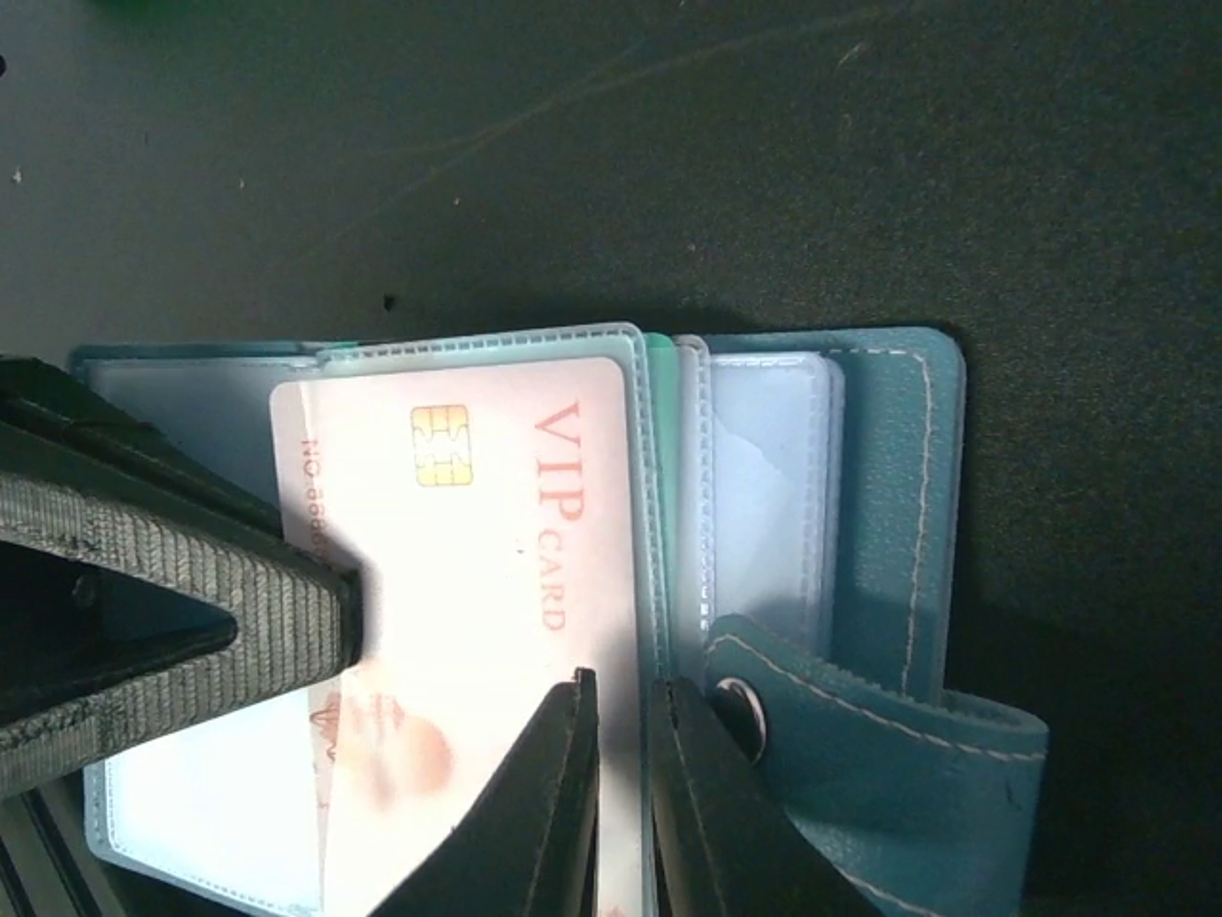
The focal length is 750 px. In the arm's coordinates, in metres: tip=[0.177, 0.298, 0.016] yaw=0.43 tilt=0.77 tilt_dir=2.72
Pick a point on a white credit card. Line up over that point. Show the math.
White credit card: pixel (480, 575)
Where the gripper would land: (625, 721)
Error right in the image ≈ -0.020 m
Error up in the image ≈ 0.018 m
Image right, in the arm's axes = (cos(yaw), sin(yaw)) = (cos(0.43), sin(0.43)) = (0.909, 0.417)
Image up, in the arm's axes = (-sin(yaw), cos(yaw)) = (-0.417, 0.909)
Move = error right × image right + error up × image up = -0.020 × (0.909, 0.417) + 0.018 × (-0.417, 0.909) = (-0.026, 0.008) m
Target = tip + move = (0.177, 0.298) + (-0.026, 0.008) = (0.151, 0.306) m
Distance to move = √((-0.026)² + 0.008²) = 0.027 m
Lined up before moving (within 0.02 m)? 0.027 ≥ 0.02, so no
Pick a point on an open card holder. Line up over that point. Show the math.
Open card holder: pixel (888, 497)
Where the gripper would land: (625, 721)
Error right in the image ≈ 0.032 m
Error up in the image ≈ 0.028 m
Image right, in the arm's axes = (cos(yaw), sin(yaw)) = (cos(0.43), sin(0.43)) = (0.909, 0.417)
Image up, in the arm's axes = (-sin(yaw), cos(yaw)) = (-0.417, 0.909)
Move = error right × image right + error up × image up = 0.032 × (0.909, 0.417) + 0.028 × (-0.417, 0.909) = (0.017, 0.039) m
Target = tip + move = (0.177, 0.298) + (0.017, 0.039) = (0.194, 0.337) m
Distance to move = √(0.017² + 0.039²) = 0.043 m
Lined up before moving (within 0.02 m)? 0.043 ≥ 0.02, so no
